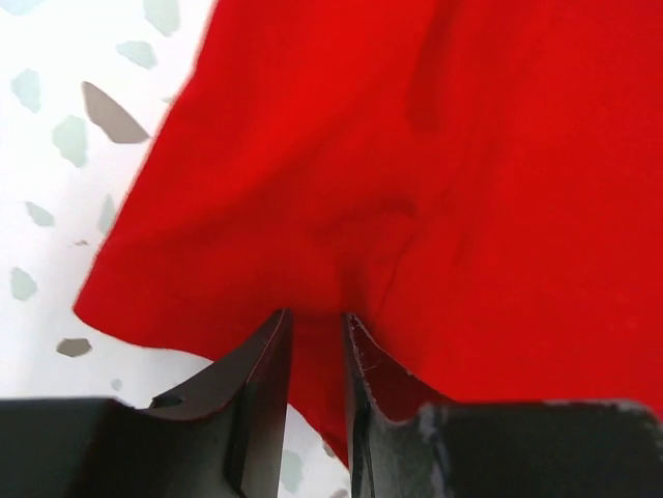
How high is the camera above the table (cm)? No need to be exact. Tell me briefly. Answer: The camera is at 15 cm.
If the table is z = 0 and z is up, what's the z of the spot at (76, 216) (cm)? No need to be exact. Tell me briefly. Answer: Its height is 0 cm.
